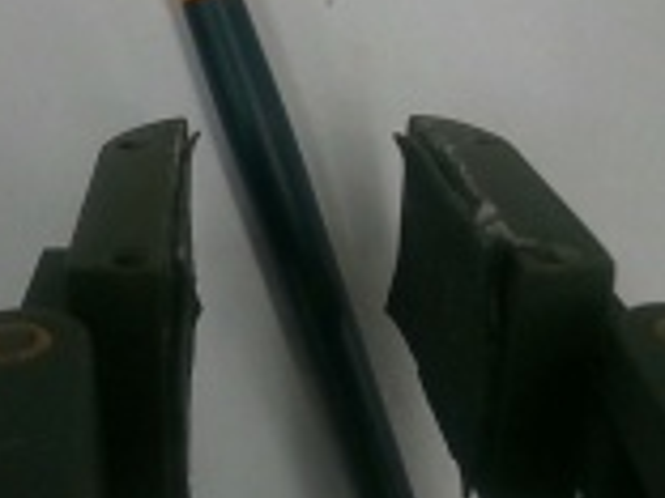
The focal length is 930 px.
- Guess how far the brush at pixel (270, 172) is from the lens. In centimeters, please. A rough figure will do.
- 12 cm
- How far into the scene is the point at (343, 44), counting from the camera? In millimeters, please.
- 121 mm
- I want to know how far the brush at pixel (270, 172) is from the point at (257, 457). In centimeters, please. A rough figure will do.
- 4 cm
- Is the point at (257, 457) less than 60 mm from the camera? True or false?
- false
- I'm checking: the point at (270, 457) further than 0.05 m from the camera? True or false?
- true
